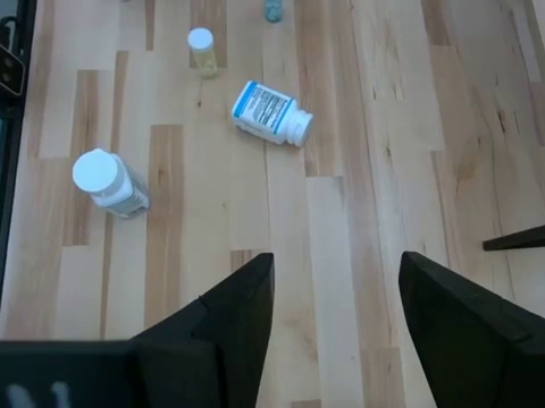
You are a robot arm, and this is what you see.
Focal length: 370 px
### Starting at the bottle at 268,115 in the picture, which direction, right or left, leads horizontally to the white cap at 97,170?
left

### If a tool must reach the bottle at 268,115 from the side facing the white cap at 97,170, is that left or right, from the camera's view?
left

